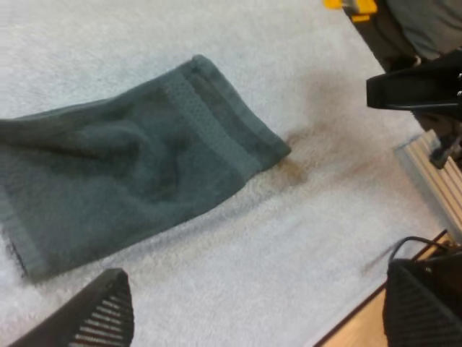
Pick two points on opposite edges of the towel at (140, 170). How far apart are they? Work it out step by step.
Actual size ≈ 14.0 cm
Opposite edges: (114, 97), (162, 230)
Apparent size = sqrt((162 - 114)^2 + (230 - 97)^2) = 141 px
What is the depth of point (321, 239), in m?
0.487
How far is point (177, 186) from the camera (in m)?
0.423
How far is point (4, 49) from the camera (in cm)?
40.5
